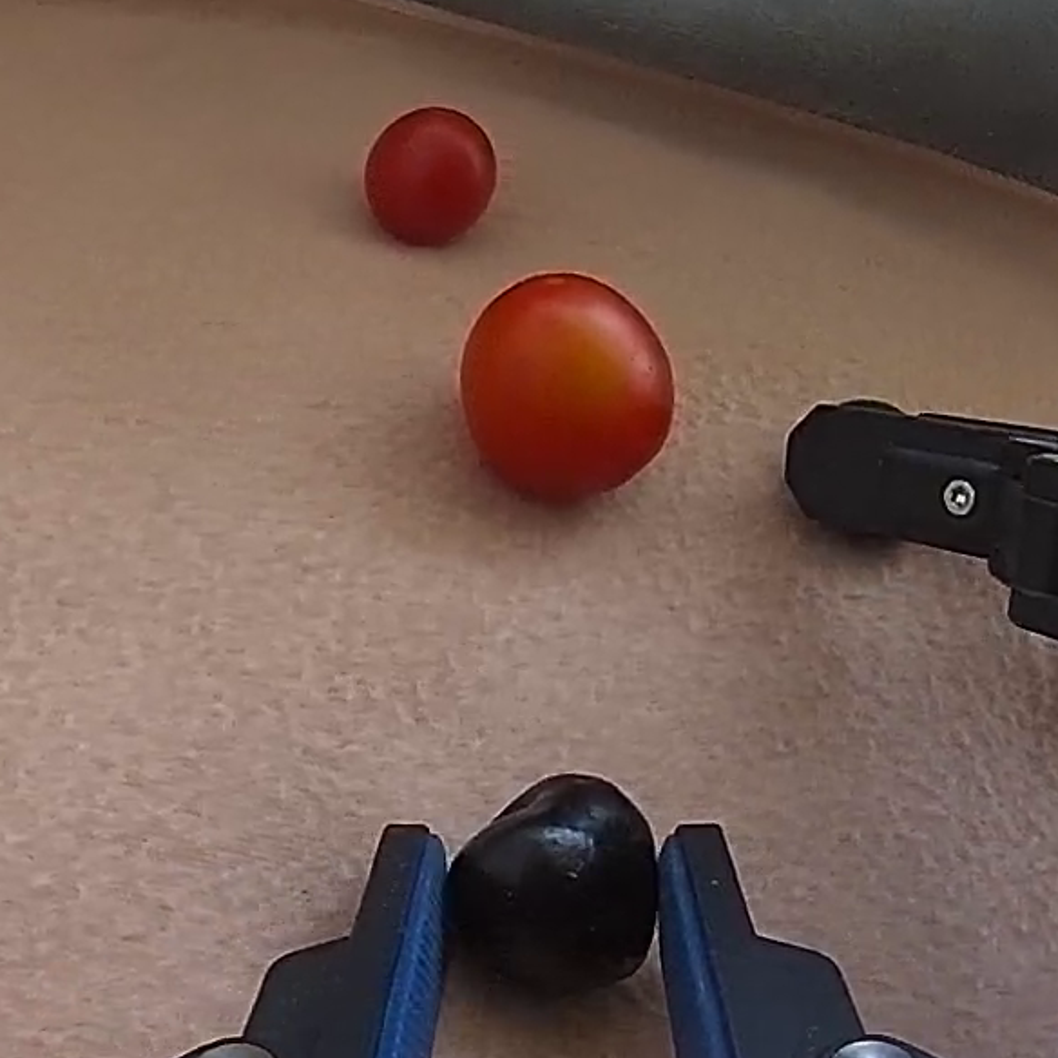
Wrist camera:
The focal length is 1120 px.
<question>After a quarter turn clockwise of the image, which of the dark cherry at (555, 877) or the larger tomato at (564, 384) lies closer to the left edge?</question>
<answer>the dark cherry</answer>
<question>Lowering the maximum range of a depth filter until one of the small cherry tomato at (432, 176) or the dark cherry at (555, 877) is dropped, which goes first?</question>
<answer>the small cherry tomato</answer>
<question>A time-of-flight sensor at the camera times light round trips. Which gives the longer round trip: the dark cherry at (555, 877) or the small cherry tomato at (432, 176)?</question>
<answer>the small cherry tomato</answer>
